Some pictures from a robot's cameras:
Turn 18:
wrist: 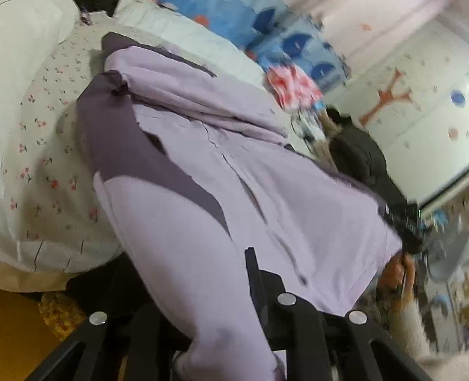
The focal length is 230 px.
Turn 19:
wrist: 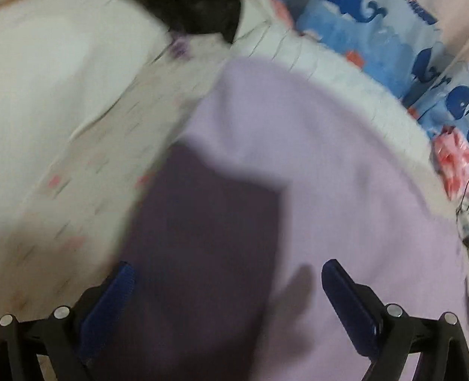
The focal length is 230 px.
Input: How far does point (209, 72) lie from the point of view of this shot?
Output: approx. 13.8 inches
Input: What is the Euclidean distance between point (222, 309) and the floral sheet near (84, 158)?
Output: approx. 6.0 inches
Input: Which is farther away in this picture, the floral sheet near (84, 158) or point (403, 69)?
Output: point (403, 69)
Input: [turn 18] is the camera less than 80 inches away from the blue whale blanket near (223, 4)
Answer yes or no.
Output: yes
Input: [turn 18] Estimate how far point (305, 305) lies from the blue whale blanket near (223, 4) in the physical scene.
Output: approx. 54.3 inches
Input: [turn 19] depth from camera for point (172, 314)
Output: approx. 4.2 inches
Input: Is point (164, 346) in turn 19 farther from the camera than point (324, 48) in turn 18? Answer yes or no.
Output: no
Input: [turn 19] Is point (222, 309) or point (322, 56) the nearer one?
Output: point (222, 309)
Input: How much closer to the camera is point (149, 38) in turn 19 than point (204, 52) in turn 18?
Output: 22.8 inches
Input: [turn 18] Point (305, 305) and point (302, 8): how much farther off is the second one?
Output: approx. 38.1 inches
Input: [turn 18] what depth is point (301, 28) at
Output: approx. 43.6 inches
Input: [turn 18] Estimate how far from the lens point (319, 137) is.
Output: approx. 47.9 inches
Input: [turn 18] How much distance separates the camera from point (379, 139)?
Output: approx. 64.6 inches
